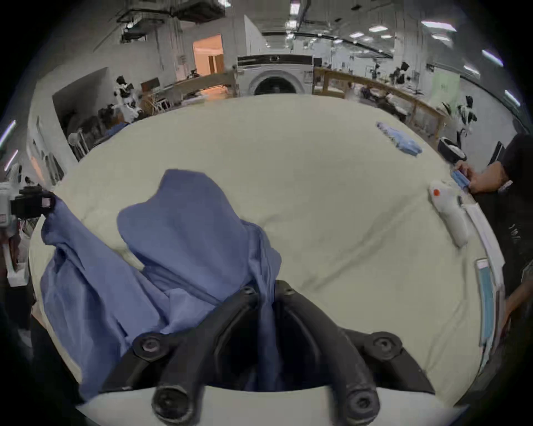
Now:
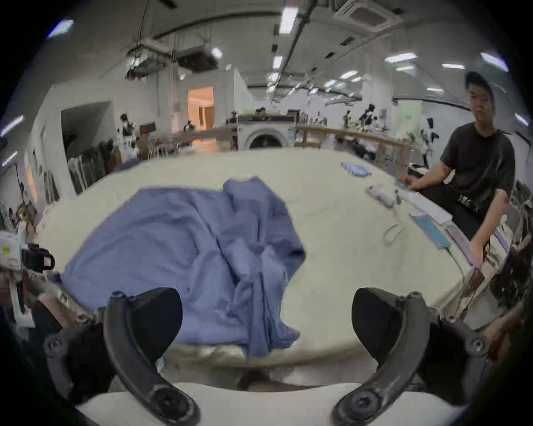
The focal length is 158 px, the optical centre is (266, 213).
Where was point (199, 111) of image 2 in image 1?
[209, 60]
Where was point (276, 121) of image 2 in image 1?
[287, 62]
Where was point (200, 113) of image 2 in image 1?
[210, 62]
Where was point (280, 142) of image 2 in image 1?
[294, 87]
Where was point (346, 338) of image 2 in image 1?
out of view
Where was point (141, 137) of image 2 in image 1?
[143, 95]
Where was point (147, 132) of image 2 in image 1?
[150, 88]
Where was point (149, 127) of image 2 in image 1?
[152, 84]
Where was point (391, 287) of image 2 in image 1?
out of view
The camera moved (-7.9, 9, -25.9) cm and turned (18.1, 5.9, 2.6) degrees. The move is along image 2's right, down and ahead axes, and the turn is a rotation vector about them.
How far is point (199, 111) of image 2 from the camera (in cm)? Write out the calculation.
In image 1: (209, 60)
Lens distortion: too large to triangulate
Estimated depth ≈ 521.3 cm
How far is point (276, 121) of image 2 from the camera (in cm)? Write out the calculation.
In image 1: (287, 62)
Lens distortion: too large to triangulate
Estimated depth ≈ 138.7 cm
